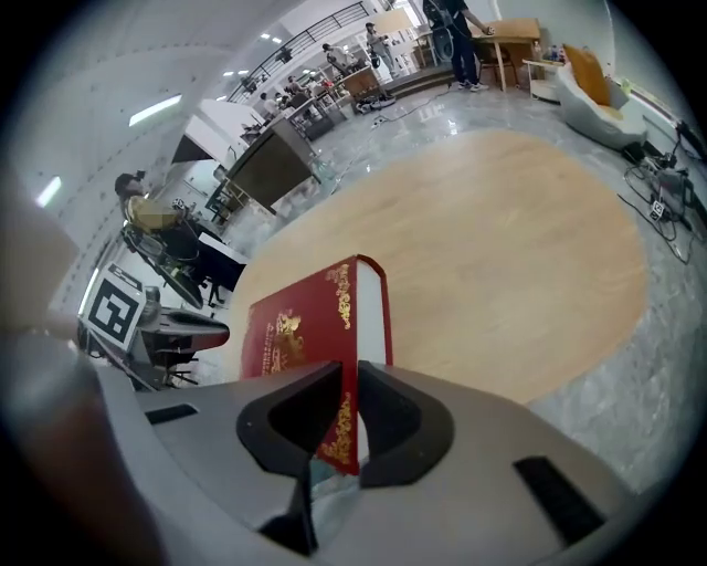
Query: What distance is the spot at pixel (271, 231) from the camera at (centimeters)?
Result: 177.1 cm.
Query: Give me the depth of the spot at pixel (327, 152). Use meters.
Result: 2.087 m.
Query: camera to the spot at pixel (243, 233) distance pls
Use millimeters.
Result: 2455 mm.
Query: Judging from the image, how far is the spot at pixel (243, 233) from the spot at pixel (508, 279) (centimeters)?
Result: 317.6 cm.
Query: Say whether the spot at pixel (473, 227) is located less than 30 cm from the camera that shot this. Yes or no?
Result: Yes.
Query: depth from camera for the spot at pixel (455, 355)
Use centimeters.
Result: 15.7 cm.
